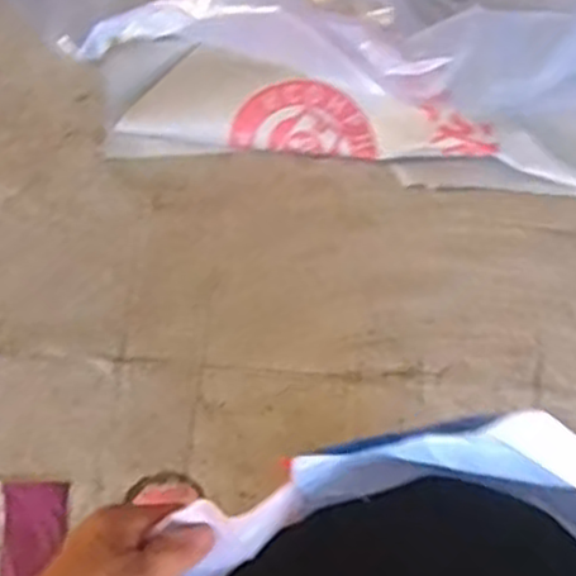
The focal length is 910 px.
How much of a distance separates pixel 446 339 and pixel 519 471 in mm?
810

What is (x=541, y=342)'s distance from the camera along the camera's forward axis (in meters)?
1.368

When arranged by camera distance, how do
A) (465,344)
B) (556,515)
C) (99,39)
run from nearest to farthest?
1. (556,515)
2. (465,344)
3. (99,39)

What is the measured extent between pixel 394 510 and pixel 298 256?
79.9 centimetres

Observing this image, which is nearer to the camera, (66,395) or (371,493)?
(371,493)

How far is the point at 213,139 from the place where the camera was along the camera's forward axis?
4.943 ft

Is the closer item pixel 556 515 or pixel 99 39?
pixel 556 515

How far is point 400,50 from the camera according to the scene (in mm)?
1449

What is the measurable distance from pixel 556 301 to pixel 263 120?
1.806 feet

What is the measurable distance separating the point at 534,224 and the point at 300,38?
19.01 inches

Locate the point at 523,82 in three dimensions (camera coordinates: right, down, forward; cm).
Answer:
(38.4, -33.4, 144.4)

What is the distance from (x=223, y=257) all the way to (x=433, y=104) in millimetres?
415

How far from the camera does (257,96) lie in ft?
4.861

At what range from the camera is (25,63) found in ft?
5.328

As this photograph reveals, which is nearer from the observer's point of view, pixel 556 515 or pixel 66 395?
pixel 556 515

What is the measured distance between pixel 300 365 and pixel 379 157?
362 mm

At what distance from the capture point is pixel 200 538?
0.505 metres

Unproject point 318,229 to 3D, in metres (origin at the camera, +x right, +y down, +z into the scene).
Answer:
(0.051, -0.095, 1.476)

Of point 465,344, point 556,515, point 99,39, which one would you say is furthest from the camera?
point 99,39

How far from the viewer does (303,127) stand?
58.27 inches

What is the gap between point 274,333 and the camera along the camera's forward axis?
1416 millimetres

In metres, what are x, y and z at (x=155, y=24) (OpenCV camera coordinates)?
(-0.221, -0.444, 1.541)

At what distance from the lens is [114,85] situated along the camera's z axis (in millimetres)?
1548
